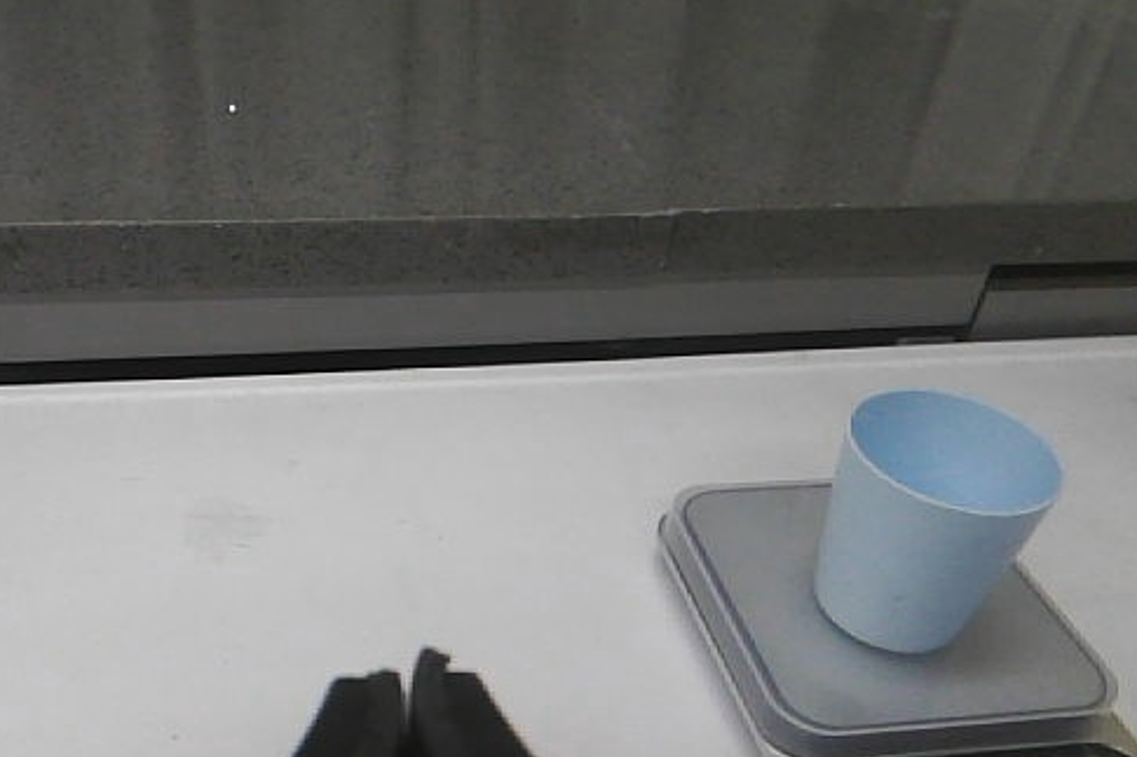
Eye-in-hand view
Q1. Guess how far the cup at (929, 519) is from the lens. (Unit: meters)
A1. 0.401

Q2. How big is the cup at (929, 519) along its longest side in meters?
A2. 0.101

